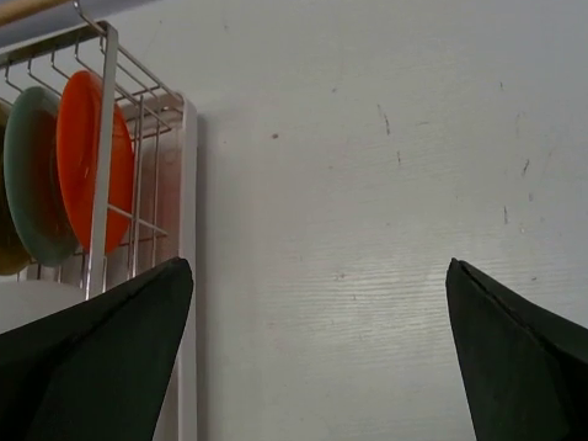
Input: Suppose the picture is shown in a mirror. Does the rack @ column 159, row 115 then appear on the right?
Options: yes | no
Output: yes
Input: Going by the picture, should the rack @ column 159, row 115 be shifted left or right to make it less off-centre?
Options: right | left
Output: right
